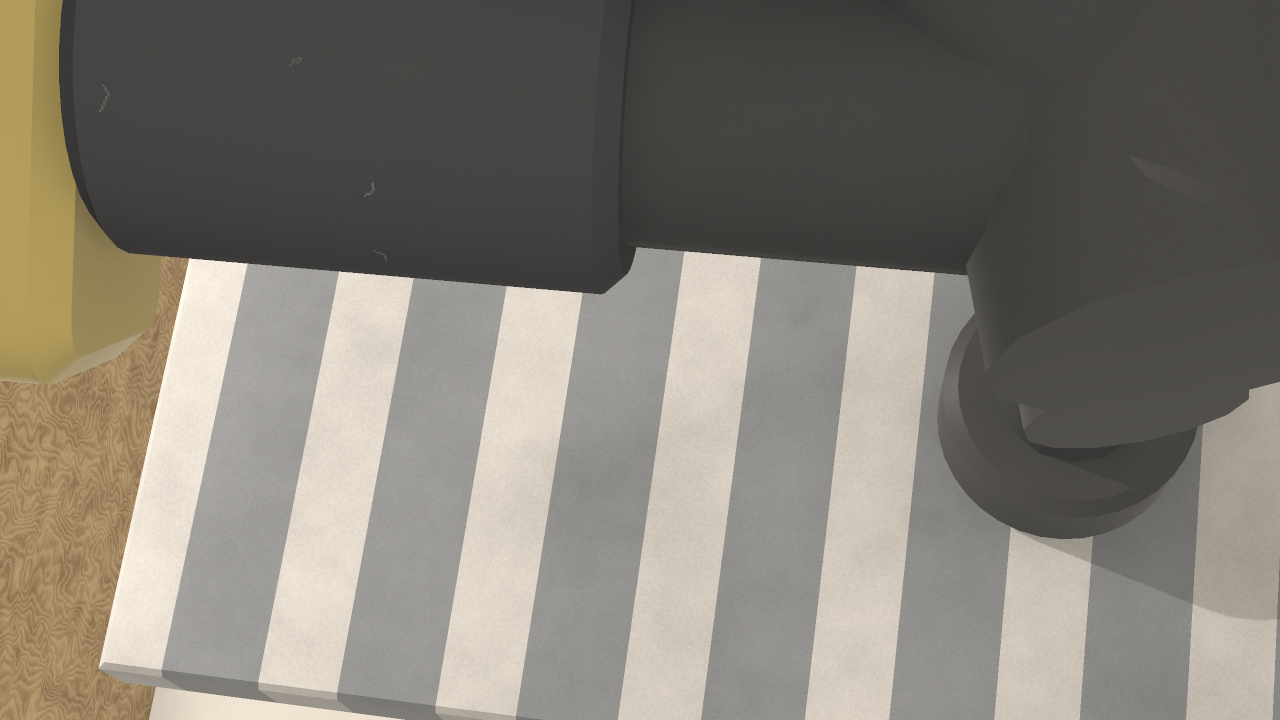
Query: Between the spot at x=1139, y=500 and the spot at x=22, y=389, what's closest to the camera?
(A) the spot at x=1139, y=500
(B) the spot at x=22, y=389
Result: A
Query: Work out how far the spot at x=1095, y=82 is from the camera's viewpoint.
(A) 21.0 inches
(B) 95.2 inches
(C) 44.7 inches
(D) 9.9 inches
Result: D
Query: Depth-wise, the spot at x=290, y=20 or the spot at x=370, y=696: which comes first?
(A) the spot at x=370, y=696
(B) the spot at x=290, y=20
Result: B
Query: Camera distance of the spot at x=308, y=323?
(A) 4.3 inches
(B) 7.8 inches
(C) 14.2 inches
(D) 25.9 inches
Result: D
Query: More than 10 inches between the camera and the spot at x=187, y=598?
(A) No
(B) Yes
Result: B
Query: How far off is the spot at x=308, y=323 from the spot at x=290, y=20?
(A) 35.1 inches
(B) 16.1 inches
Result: B
